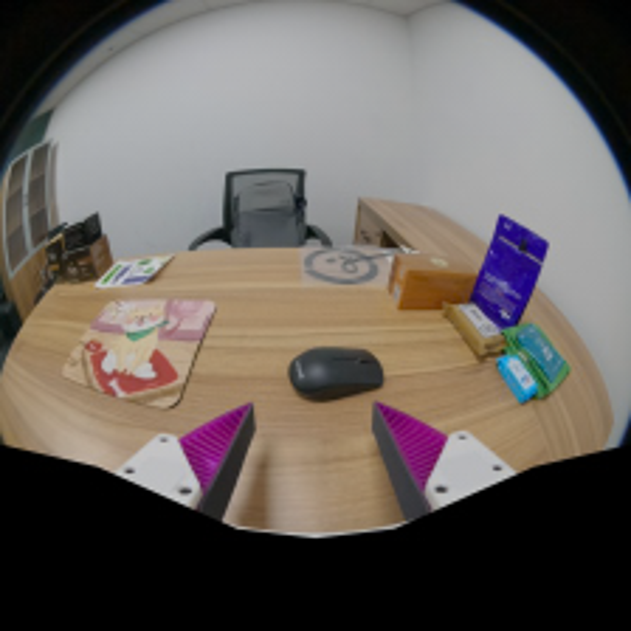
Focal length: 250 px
(1) Where would you grab the purple package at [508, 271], its right or left side, to pull it out toward the nearest side edge of the image?
Solution: right
(2) To drag the purple package toward the middle of the image, which side of it do you hold, right or left?
Solution: left
(3) After flipping this image so top swaps with bottom, is the cardboard box at [418, 280] on the left or right?
Solution: right
(4) Which way should a virtual pan shift the view, left or right, so that the cardboard box at [418, 280] drifts toward the edge?
Solution: left
(5) If the photo is cropped starting at the upper edge, would the purple package be removed before the black mouse?
Solution: yes
